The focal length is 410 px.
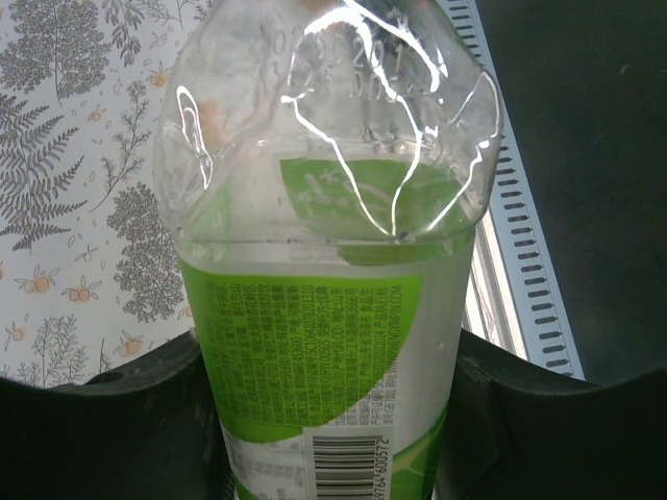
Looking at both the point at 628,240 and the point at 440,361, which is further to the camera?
the point at 628,240

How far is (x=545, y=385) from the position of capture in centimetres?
6.9

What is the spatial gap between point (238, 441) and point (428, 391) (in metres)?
0.04

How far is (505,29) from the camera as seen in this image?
39.7 centimetres

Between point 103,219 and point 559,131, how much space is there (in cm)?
41.3

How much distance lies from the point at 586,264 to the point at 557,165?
0.300 ft

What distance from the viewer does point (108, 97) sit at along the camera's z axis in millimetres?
375

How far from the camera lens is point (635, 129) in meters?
0.37

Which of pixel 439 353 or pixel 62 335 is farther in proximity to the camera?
pixel 62 335

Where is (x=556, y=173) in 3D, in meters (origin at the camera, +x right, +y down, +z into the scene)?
(0.202, -0.069, 0.362)

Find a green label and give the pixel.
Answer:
(328,314)

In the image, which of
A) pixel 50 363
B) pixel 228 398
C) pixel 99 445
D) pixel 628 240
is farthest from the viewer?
pixel 628 240

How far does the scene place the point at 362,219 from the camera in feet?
0.20

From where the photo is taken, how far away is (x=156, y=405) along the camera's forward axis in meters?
0.07

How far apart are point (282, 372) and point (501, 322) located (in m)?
0.30

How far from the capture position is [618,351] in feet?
1.07

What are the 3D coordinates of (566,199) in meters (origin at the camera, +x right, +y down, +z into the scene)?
(0.208, -0.045, 0.356)

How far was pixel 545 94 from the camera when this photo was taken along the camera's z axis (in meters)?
0.38
